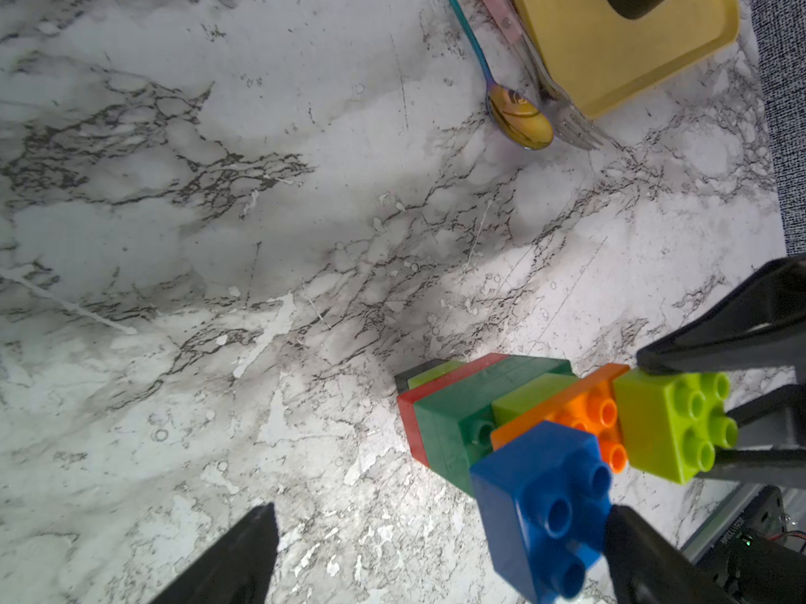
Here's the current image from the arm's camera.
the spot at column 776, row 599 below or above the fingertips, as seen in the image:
below
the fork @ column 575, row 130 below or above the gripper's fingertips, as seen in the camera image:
above
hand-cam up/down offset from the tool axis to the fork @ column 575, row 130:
3.0 inches up
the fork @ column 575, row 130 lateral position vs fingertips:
4.2 inches to the right
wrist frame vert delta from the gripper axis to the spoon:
3.3 inches up
